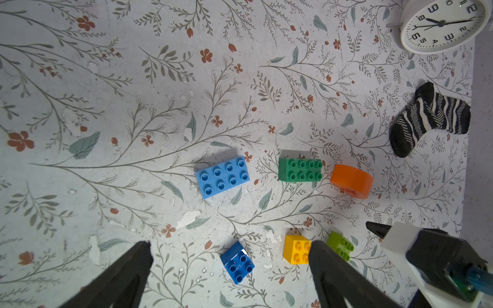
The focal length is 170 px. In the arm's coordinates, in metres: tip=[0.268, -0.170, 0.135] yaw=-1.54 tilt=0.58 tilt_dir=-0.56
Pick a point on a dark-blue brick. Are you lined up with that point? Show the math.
Dark-blue brick: at (237, 262)
Spot straight below the gripper: (199, 195)
Error right in the image ≈ 0.046 m
Error up in the image ≈ -0.081 m
Image right, in the arm's axes = (cos(yaw), sin(yaw)) = (cos(-1.54), sin(-1.54)) = (0.031, -1.000)
Image up, in the arm's axes = (-sin(yaw), cos(yaw)) = (1.000, 0.031)
Move = error right × image right + error up × image up = 0.046 × (0.031, -1.000) + (-0.081) × (1.000, 0.031) = (-0.080, -0.049) m
Goal = tip + move = (0.268, -0.170) + (-0.080, -0.049) = (0.188, -0.219) m
Distance to move = √((-0.080)² + (-0.049)²) = 0.094 m
Lined up (within 0.02 m)? 0.094 ≥ 0.02, so no
